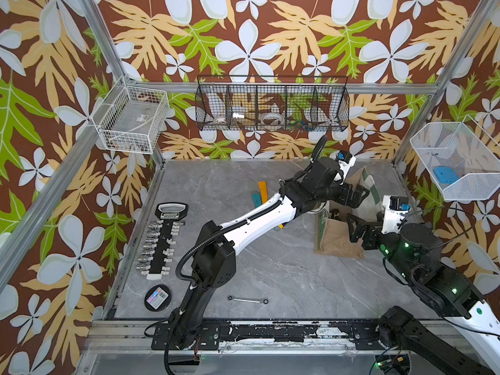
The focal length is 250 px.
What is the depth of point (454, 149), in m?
0.883
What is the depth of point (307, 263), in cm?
90.7
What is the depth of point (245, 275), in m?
0.881
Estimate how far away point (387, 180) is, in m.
1.154
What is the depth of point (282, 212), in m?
0.572
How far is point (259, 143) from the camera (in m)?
1.188
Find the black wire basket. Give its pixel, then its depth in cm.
(292, 102), 97.9 cm
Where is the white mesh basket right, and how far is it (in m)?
(464, 162), 0.833 m
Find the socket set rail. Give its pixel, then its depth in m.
(152, 263), 0.896 m
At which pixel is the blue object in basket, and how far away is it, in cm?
(445, 175), 81.8 cm
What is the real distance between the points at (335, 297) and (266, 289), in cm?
23.5
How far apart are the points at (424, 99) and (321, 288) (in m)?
0.851
